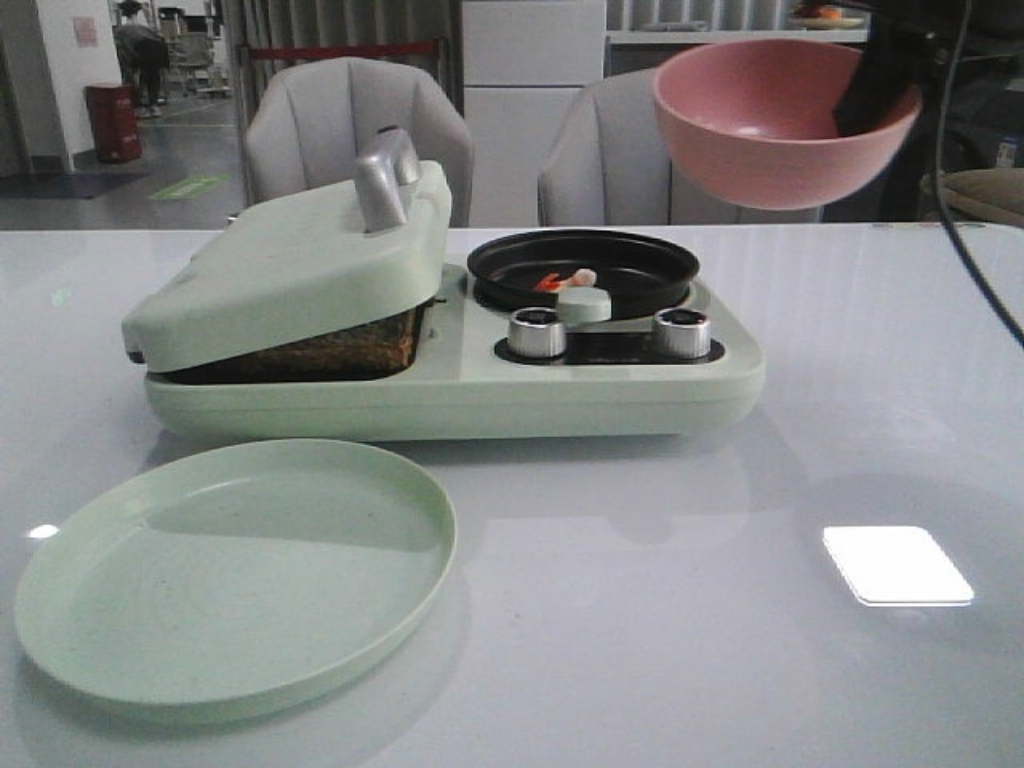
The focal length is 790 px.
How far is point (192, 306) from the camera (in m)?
0.409
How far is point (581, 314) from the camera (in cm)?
41.2
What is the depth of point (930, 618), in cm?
34.1
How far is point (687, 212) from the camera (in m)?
1.406
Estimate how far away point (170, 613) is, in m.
0.334
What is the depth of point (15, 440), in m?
0.491
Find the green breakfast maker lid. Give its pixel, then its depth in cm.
(312, 269), 40.6 cm
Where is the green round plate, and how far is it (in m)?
(232, 576), 0.356 m
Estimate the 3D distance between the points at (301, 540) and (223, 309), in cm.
12.4
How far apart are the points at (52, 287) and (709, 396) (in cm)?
67.4
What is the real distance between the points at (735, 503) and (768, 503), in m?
0.018
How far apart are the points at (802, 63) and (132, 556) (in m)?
0.453
